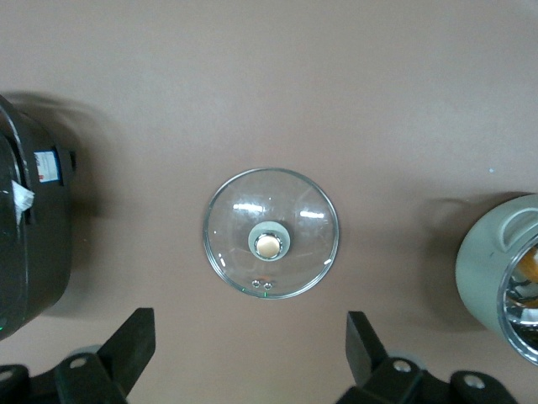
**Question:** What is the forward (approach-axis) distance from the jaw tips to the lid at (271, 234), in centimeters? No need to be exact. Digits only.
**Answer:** 36

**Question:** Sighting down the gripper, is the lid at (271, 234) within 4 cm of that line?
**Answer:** yes

